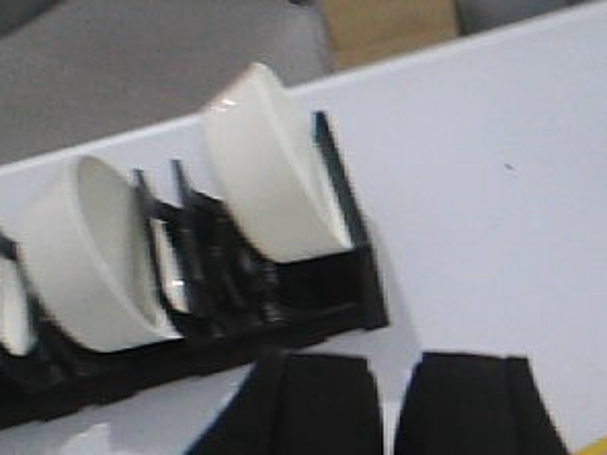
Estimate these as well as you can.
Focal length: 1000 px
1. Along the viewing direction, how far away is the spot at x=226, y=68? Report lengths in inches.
It's roughly 50.8 inches from the lens.
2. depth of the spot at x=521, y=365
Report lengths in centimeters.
It's roughly 11.0 centimeters from the lens.
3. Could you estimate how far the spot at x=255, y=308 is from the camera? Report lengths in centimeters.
The depth is 62.3 centimeters.
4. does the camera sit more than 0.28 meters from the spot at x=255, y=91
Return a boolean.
True
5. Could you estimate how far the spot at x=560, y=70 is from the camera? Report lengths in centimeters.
The spot at x=560, y=70 sits about 73.9 centimeters away.
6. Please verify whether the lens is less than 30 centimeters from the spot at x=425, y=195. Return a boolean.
False
